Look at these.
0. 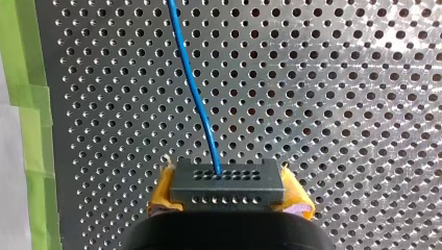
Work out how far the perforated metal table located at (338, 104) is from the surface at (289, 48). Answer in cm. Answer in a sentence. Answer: A string stretched from the perforated metal table located at (338, 104) to the surface at (289, 48) would measure 7.9 cm.
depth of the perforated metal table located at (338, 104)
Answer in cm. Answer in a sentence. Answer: Looking through the camera, the perforated metal table located at (338, 104) is about 33.1 cm away.
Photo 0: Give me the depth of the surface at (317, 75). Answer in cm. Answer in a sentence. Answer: The picture puts the surface at (317, 75) at a depth of 32.3 cm.
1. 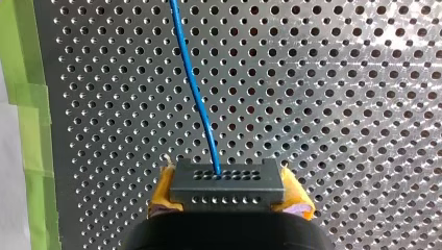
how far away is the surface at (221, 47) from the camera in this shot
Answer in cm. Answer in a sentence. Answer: From the viewpoint of this photo, the surface at (221, 47) is 32.5 cm away.
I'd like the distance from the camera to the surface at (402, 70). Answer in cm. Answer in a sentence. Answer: The camera sees the surface at (402, 70) at a depth of 31.2 cm.
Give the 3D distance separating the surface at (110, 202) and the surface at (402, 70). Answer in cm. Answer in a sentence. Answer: Measured point to point, the surface at (110, 202) and the surface at (402, 70) are 36.0 cm apart.
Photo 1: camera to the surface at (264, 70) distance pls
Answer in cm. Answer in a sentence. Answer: The distance between the lens and the surface at (264, 70) is 32.7 cm.
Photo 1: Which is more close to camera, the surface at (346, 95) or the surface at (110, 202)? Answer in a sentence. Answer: Comparing how far the surface at (346, 95) and the surface at (110, 202) are from the camera, the nearer is the surface at (346, 95).
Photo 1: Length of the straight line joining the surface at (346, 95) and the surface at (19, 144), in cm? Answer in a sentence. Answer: Measured point to point, the surface at (346, 95) and the surface at (19, 144) are 38.5 cm apart.
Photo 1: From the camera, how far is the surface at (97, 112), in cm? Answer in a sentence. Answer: The picture puts the surface at (97, 112) at a depth of 36.1 cm.
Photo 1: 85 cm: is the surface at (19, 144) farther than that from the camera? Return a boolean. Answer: false
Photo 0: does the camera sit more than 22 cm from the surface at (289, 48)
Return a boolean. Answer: true
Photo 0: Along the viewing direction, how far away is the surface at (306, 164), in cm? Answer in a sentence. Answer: The surface at (306, 164) lies at roughly 35.0 cm from the camera.
